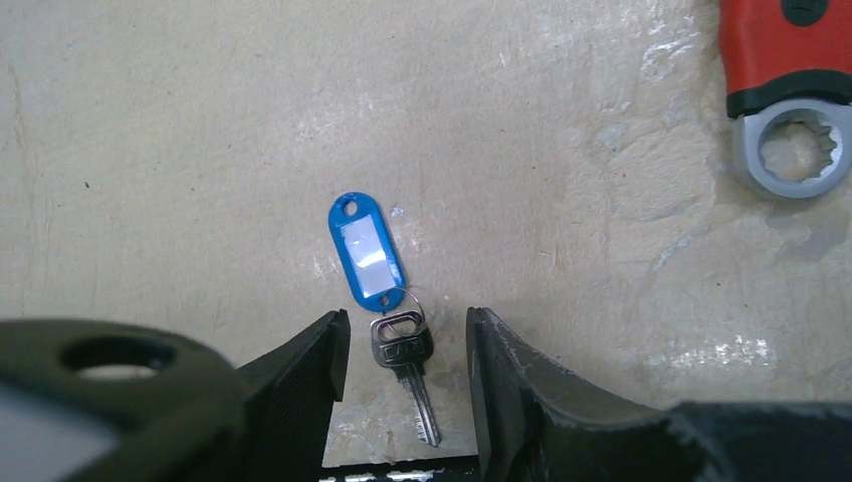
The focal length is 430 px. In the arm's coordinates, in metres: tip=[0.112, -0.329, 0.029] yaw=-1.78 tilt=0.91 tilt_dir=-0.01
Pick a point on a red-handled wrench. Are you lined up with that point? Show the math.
Red-handled wrench: pixel (785, 37)
Going straight down, the gripper lands at: (424, 308)
Gap right in the image ≈ 0.113 m
Gap up in the image ≈ 0.084 m
Image right, in the arm's axes = (cos(yaw), sin(yaw)) = (cos(-1.78), sin(-1.78)) = (-0.208, -0.978)
Image up, in the arm's axes = (-sin(yaw), cos(yaw)) = (0.978, -0.208)
Move = gap right × image right + gap up × image up = 0.113 × (-0.208, -0.978) + 0.084 × (0.978, -0.208) = (0.059, -0.128) m
Goal = tip + move = (0.112, -0.329) + (0.059, -0.128) = (0.171, -0.457) m
Distance to move = √(0.059² + (-0.128)²) = 0.141 m
Lined up (within 0.02 m)? 0.141 ≥ 0.02, so no
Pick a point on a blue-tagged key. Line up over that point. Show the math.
Blue-tagged key: pixel (356, 223)
Going straight down, the gripper lands at: (424, 308)
Gap right in the image ≈ -0.028 m
Gap up in the image ≈ 0.033 m
Image right, in the arm's axes = (cos(yaw), sin(yaw)) = (cos(-1.78), sin(-1.78)) = (-0.208, -0.978)
Image up, in the arm's axes = (-sin(yaw), cos(yaw)) = (0.978, -0.208)
Move = gap right × image right + gap up × image up = -0.028 × (-0.208, -0.978) + 0.033 × (0.978, -0.208) = (0.038, 0.021) m
Goal = tip + move = (0.112, -0.329) + (0.038, 0.021) = (0.150, -0.308) m
Distance to move = √(0.038² + 0.021²) = 0.043 m
Lined up before the move (within 0.02 m)? 0.043 ≥ 0.02, so no
